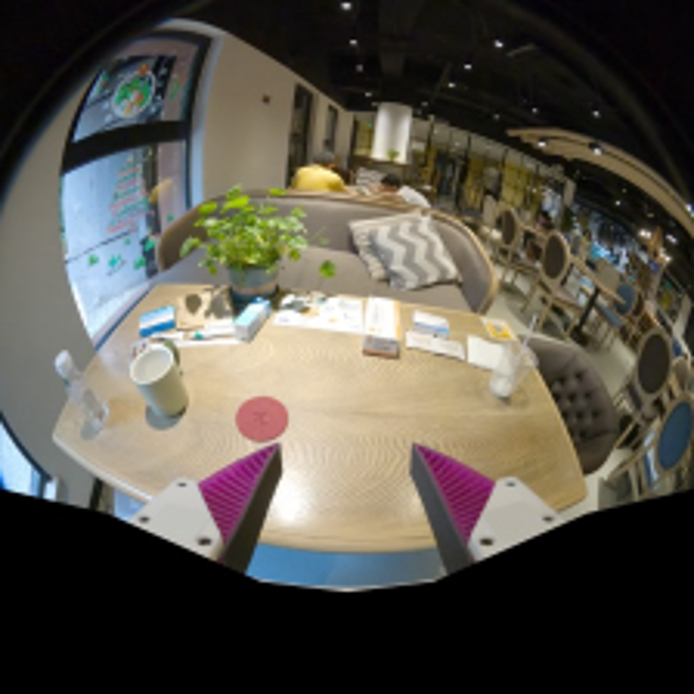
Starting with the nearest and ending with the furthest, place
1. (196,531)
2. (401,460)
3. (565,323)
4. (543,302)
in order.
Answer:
(196,531), (401,460), (565,323), (543,302)

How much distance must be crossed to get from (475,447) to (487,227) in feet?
12.32

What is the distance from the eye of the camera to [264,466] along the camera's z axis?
0.12 meters

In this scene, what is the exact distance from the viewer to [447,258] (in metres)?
1.32

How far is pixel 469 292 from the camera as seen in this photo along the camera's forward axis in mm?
1277

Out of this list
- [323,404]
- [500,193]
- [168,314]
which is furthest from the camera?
[500,193]

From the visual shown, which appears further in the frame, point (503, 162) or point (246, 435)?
point (503, 162)

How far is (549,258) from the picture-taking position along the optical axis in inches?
73.04

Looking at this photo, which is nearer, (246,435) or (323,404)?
(246,435)

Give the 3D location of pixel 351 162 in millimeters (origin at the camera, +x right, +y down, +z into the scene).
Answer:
(71, -3171, 3905)

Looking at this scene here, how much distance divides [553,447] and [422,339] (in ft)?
1.33

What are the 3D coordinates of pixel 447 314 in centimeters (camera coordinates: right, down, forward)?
(28.8, -9.1, 74.0)

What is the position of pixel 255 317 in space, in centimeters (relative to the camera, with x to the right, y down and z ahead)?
(-19.9, -6.2, 56.4)

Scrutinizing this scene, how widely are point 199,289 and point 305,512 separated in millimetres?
676

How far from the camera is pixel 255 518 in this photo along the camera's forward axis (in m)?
0.09

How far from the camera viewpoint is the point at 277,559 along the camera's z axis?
778mm

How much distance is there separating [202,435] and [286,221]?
0.46 m

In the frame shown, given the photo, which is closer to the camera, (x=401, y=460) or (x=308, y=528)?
(x=308, y=528)

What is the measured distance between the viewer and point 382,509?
0.33m

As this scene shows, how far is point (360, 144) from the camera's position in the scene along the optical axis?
15.444 feet

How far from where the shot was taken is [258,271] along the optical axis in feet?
1.92

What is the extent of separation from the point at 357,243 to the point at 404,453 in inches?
49.51

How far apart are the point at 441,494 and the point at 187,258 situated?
5.142 ft
